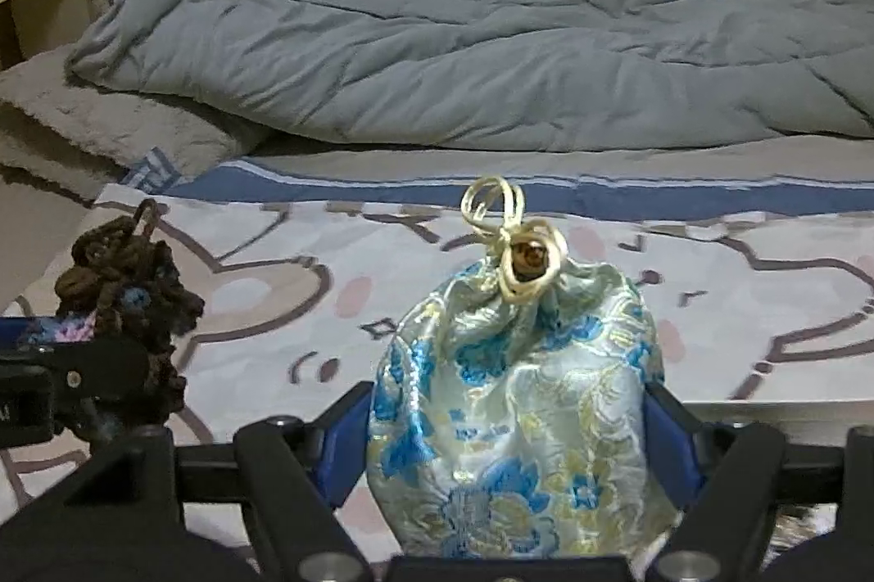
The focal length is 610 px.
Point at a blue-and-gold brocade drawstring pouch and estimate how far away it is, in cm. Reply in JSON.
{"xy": [508, 445], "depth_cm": 11.8}
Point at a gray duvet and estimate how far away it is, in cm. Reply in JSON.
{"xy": [695, 24], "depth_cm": 73.9}
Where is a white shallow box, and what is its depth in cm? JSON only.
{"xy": [812, 426], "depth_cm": 33.5}
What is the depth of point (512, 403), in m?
0.123
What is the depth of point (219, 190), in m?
0.620
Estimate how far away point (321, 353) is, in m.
0.452
